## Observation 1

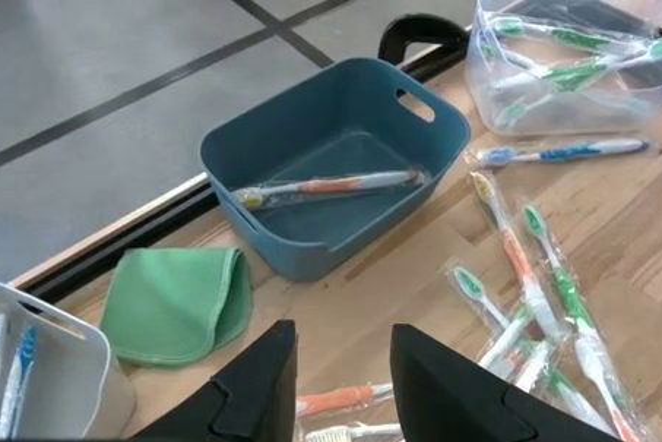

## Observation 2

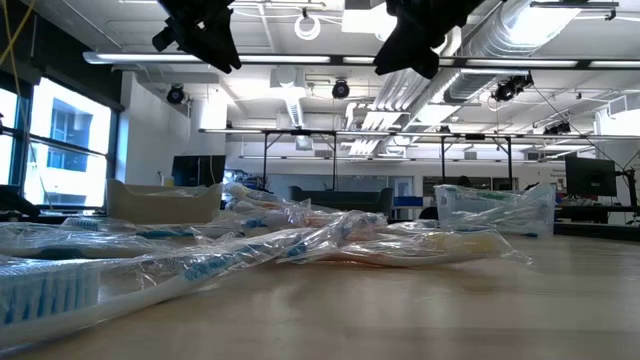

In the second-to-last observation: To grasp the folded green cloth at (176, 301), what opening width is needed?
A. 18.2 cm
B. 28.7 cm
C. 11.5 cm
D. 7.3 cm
C
